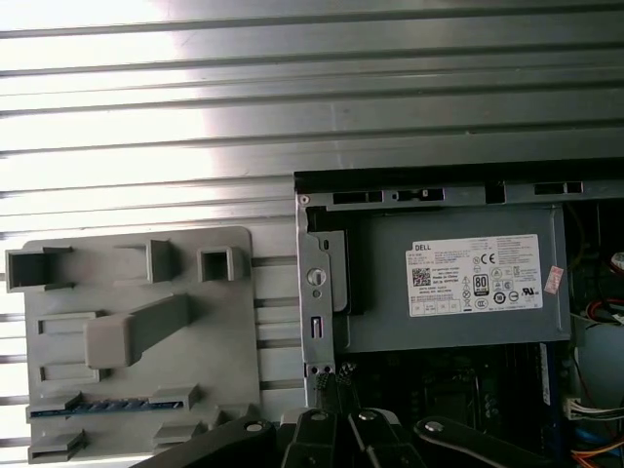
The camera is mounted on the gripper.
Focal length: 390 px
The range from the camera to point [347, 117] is 15.0 inches.
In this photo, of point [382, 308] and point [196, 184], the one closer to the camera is point [382, 308].
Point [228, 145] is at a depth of 14.9 inches.
